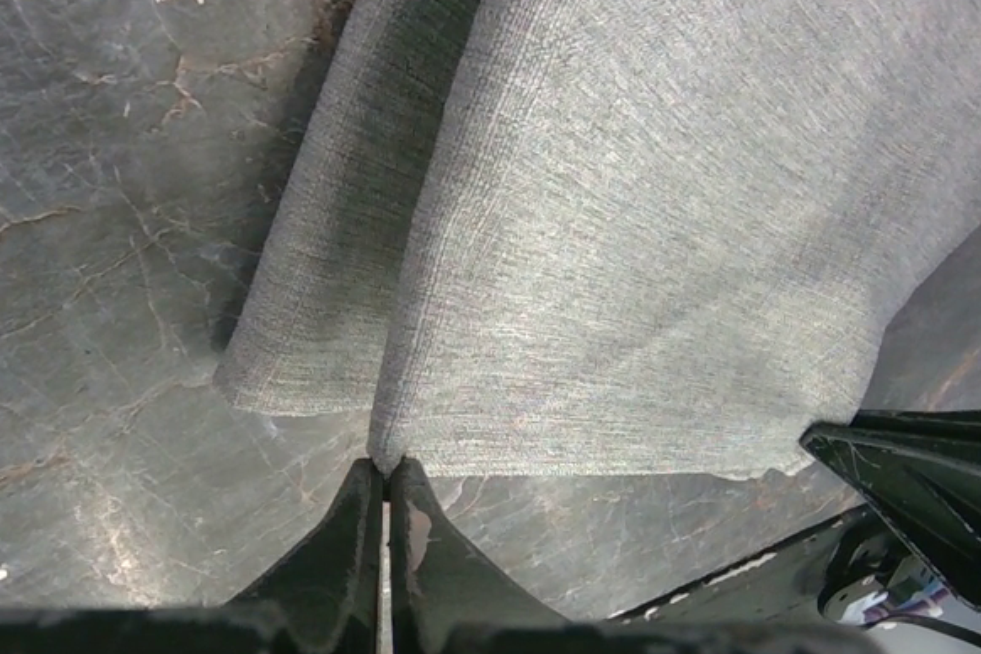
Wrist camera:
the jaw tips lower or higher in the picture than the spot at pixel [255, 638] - higher
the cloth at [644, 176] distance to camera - 17.8 cm
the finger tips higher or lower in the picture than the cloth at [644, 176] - lower
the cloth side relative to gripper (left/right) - right
